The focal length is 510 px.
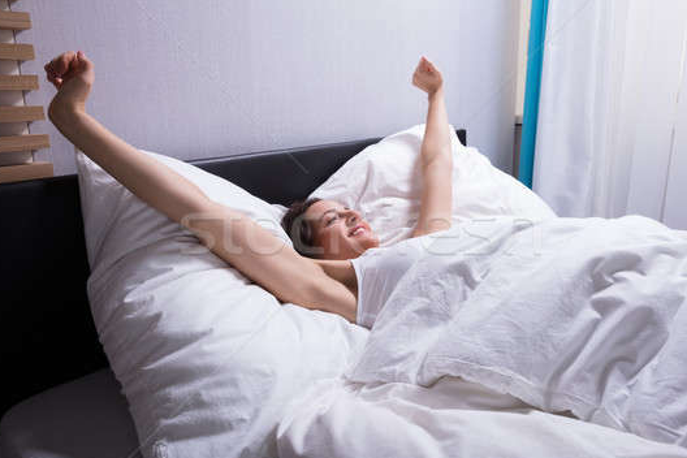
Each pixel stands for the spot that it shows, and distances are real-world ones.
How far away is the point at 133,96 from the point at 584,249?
98 cm

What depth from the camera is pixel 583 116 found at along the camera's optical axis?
6.94ft

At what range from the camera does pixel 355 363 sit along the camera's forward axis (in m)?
0.86

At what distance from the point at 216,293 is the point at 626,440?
63 centimetres

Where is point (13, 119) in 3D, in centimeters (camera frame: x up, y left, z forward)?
(20, 60, 95)

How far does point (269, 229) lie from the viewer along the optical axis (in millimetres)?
1099

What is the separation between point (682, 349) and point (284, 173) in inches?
39.9

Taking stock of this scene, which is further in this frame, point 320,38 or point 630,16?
point 630,16

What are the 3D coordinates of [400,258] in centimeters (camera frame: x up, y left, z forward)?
(-6, -12, 103)

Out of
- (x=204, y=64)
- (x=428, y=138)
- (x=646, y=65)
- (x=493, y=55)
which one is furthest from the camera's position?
(x=493, y=55)

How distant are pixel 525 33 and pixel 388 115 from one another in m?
1.08

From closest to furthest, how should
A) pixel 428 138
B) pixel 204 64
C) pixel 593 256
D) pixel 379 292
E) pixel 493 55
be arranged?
pixel 593 256
pixel 379 292
pixel 204 64
pixel 428 138
pixel 493 55

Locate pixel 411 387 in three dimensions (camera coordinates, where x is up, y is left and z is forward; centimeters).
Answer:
(-24, -10, 76)

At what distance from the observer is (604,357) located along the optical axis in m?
0.68

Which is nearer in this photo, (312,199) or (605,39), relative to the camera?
(312,199)

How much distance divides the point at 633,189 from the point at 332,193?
4.41 ft

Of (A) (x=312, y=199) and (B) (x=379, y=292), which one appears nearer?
(B) (x=379, y=292)

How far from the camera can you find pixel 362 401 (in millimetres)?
746

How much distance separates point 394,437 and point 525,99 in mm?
2058

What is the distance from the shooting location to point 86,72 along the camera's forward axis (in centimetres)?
96

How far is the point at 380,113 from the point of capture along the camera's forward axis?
182 cm

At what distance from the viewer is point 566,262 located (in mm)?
803

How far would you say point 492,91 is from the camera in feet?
7.71
